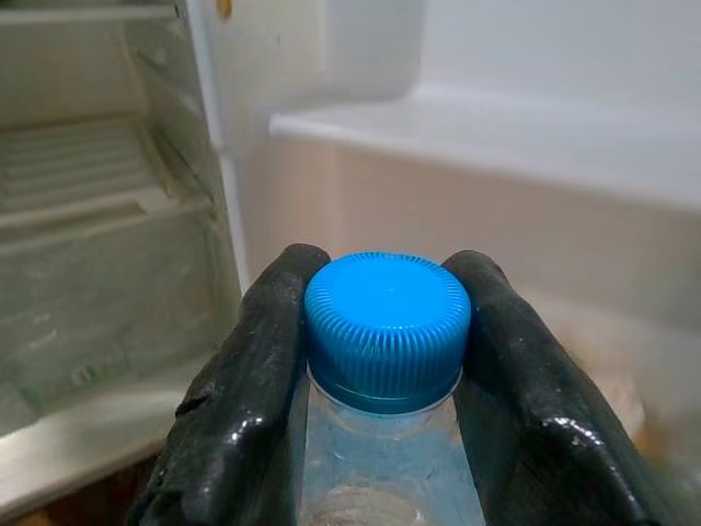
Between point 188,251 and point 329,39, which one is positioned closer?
point 329,39

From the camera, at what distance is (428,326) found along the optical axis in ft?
0.231

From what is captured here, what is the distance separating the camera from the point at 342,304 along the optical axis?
0.075m

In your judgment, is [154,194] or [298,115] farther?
[154,194]

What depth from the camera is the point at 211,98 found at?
0.207 meters

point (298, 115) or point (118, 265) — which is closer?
point (298, 115)

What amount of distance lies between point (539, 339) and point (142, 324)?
1.735 feet

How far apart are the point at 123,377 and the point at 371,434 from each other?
53.7cm

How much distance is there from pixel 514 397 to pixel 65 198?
1.479 feet

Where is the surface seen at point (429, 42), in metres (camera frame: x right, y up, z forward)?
(0.037, 0.103, 0.213)

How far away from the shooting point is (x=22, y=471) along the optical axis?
443 mm

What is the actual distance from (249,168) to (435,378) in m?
0.185

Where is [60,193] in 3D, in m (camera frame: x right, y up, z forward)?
(-0.268, 0.059, 0.408)

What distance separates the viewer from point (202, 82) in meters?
0.202

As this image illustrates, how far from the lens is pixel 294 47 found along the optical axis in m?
0.219

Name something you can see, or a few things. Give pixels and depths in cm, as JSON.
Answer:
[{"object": "bottle", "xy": [386, 459], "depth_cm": 8.9}]

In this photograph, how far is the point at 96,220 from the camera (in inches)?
16.64

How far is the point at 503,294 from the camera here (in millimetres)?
77
